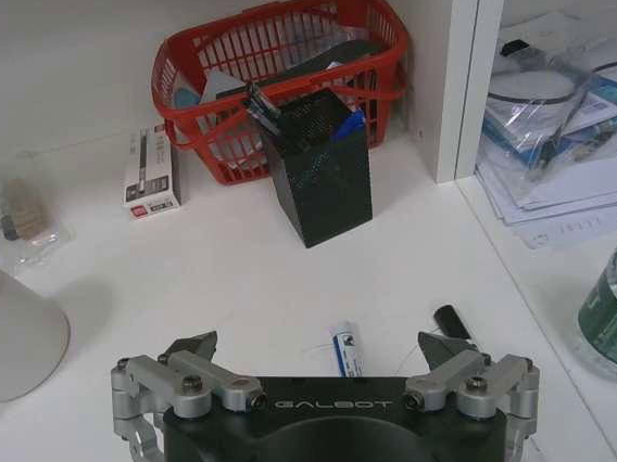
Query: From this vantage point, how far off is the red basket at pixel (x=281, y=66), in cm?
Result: 53.4cm or so.
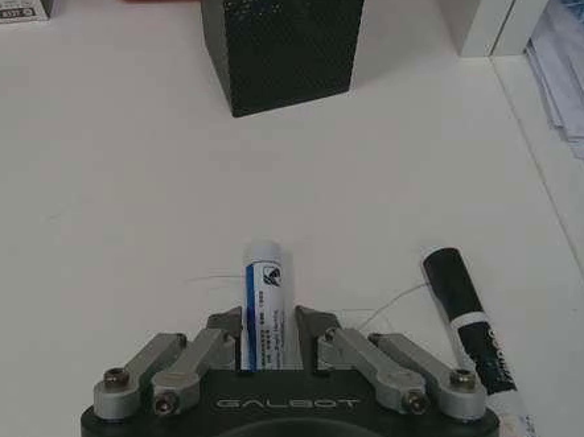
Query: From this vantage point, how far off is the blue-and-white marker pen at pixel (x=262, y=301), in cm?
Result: 22.1cm or so.
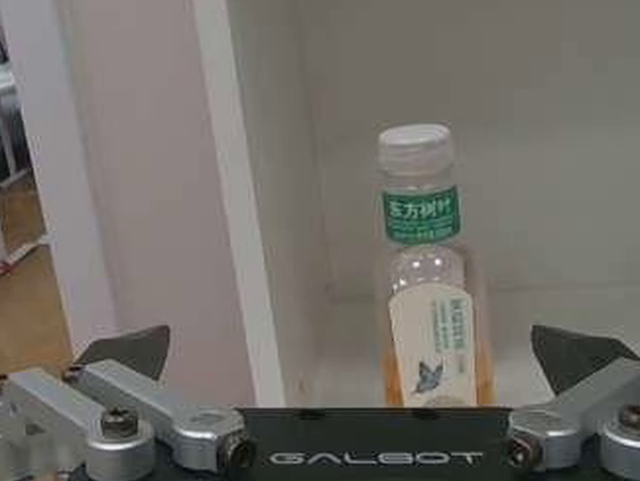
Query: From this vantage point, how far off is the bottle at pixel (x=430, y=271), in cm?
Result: 41.3cm or so.
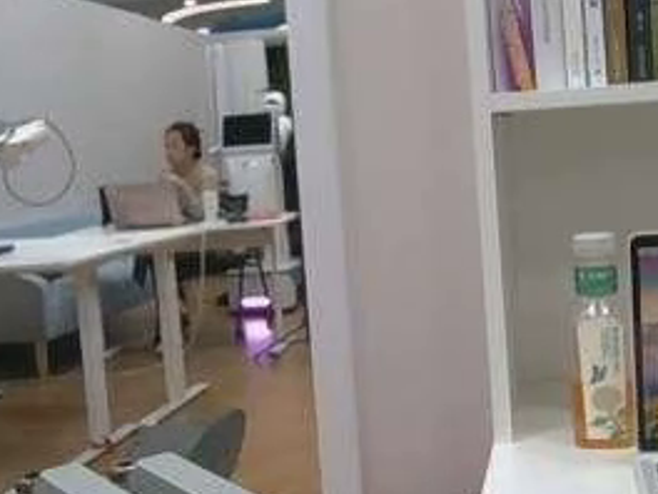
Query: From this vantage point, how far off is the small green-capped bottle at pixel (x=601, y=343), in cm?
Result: 90.1cm or so.
